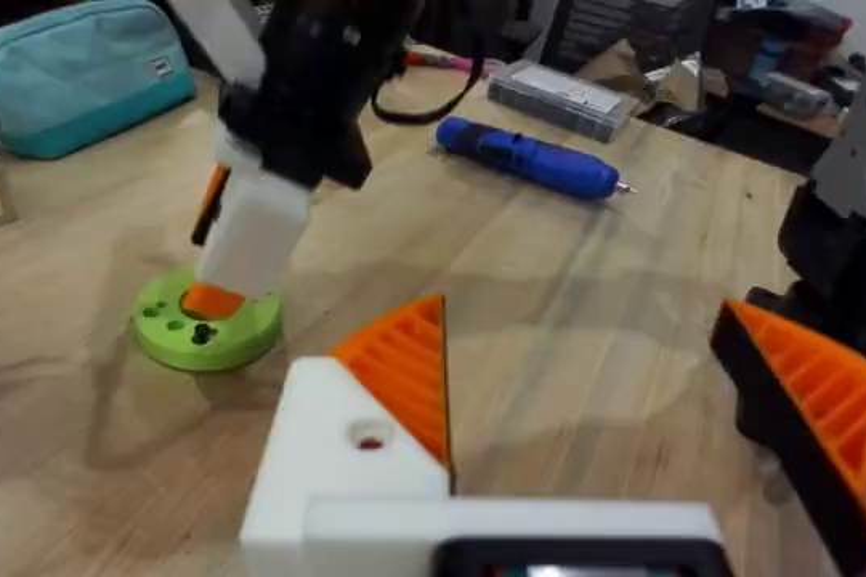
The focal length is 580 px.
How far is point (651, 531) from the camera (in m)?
0.108
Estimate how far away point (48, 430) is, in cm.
30.4
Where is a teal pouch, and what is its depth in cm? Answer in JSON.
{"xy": [68, 72], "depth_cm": 50.4}
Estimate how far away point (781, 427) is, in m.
0.140
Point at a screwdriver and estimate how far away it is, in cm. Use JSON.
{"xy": [531, 157], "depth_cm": 62.4}
